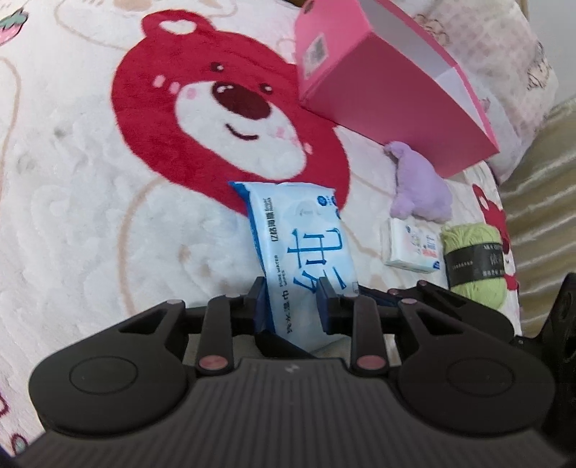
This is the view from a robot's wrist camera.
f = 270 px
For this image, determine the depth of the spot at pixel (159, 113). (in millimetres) 165 millimetres
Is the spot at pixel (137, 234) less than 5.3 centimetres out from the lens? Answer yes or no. no
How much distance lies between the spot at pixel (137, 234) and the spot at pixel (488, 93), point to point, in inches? 25.8 inches
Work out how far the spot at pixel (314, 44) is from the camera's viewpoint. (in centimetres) 23.8 centimetres
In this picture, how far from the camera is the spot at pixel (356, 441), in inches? 1.4 inches
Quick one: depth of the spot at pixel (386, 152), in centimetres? 30.5 centimetres
